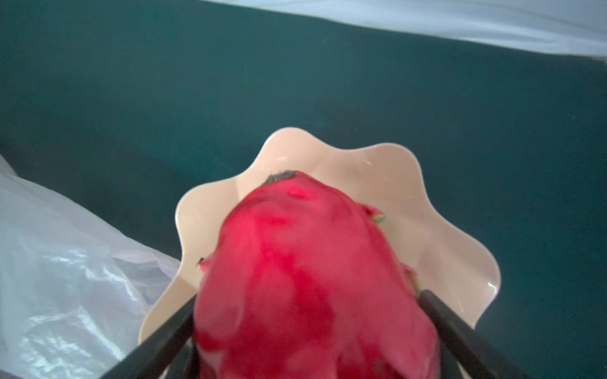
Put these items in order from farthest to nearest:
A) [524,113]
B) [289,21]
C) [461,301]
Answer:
[289,21]
[524,113]
[461,301]

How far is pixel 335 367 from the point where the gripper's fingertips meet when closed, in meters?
0.037

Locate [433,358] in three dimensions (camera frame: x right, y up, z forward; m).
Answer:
(0.039, -0.052, 0.067)

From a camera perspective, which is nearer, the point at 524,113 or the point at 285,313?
the point at 285,313

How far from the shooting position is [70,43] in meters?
0.310

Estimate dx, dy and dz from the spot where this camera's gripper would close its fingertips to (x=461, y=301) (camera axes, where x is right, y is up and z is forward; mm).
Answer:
(109, -28, 57)

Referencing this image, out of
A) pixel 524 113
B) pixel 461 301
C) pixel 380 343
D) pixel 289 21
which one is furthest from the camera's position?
pixel 289 21

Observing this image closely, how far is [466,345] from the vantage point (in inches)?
2.41

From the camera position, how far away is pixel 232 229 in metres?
0.078

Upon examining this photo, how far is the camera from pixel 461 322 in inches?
2.69

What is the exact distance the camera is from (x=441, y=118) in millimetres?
241

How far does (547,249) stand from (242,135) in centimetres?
33.6

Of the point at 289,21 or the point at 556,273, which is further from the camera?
the point at 289,21

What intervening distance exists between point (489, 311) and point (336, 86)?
0.270 meters

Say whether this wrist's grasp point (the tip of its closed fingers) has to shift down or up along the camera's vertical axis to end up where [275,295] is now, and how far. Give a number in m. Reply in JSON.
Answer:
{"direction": "up", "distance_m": 0.019}

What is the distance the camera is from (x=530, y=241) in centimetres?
20.9

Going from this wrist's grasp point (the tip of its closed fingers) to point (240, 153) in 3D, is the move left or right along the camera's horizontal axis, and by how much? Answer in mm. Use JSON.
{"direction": "left", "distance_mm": 81}

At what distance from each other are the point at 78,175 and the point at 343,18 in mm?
385

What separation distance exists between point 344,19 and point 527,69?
0.731 feet

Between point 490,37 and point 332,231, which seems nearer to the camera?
point 332,231

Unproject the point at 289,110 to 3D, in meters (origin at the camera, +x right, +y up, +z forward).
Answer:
(-0.025, 0.084, 0.259)

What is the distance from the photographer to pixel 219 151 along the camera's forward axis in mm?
255

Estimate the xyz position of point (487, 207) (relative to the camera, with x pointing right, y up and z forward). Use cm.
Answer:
(18.1, -2.3, 21.8)

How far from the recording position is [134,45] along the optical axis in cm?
30.0

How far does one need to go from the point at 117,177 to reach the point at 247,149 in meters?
0.164

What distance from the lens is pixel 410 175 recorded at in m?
0.153

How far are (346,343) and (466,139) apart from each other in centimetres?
25.3
